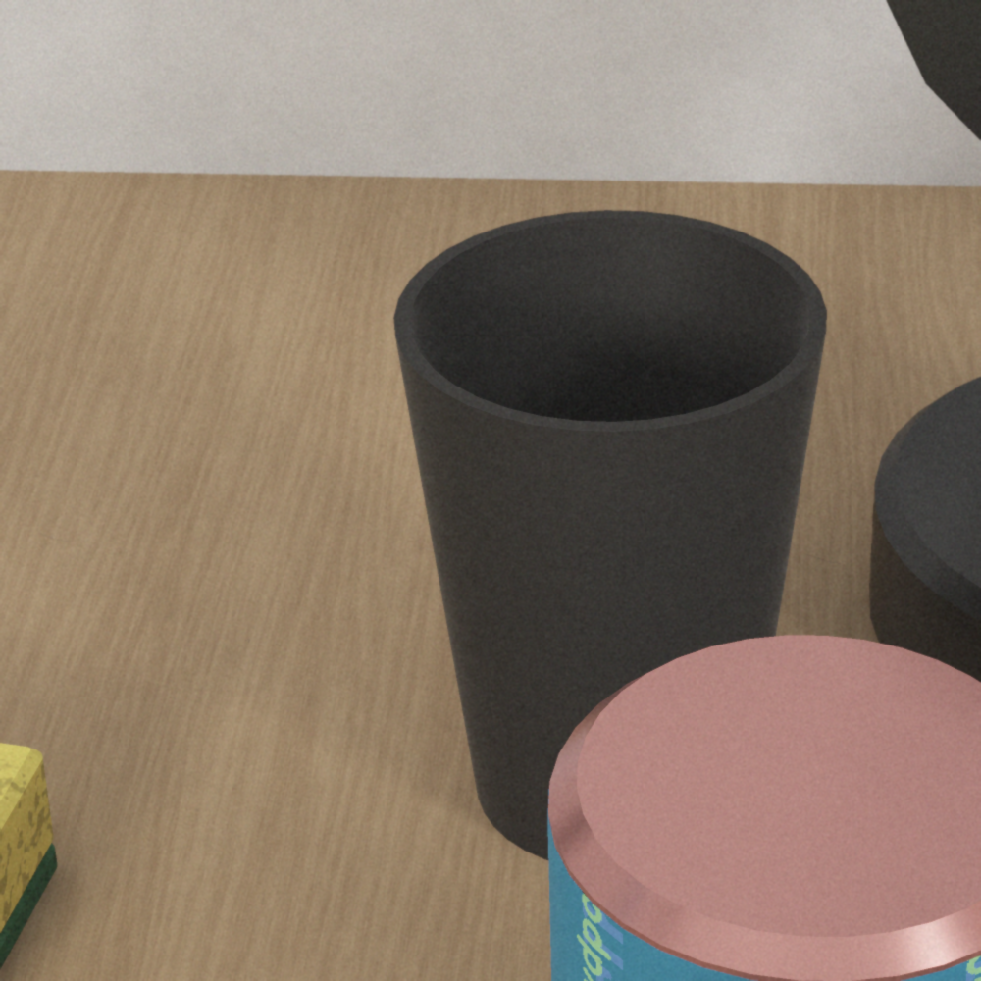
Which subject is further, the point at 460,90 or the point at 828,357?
the point at 460,90

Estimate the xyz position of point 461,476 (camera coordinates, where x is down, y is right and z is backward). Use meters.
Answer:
(-0.002, -0.005, -0.535)

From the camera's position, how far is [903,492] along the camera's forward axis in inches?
24.49

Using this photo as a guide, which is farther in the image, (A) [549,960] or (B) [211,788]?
(B) [211,788]

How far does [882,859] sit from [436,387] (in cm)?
14.4

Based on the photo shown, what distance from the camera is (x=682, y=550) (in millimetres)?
533

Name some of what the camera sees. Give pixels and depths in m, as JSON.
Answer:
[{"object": "cup", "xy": [596, 505], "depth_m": 0.525}]

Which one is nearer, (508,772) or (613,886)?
(613,886)

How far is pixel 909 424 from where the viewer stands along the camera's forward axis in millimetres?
645

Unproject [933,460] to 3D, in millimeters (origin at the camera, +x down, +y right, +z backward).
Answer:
(-6, 90, -631)

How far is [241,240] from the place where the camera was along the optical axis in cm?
78.7

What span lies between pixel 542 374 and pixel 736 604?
0.215ft

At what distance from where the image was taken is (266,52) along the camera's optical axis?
79.7 cm

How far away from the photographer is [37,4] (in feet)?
2.608

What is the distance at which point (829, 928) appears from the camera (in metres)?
0.405

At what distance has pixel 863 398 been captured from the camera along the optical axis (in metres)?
0.717

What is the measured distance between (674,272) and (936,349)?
173mm
